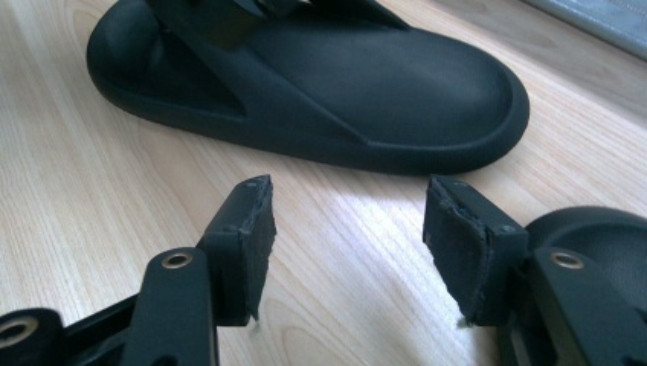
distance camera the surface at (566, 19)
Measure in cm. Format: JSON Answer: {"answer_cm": 20.7}
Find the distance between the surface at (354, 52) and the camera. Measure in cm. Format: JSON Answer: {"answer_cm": 18.2}
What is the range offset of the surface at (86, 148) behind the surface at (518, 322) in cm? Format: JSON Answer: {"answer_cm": 14.2}
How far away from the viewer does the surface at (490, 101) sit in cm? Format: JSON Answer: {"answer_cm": 15.7}
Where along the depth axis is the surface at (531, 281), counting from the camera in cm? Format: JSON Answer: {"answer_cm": 6.4}
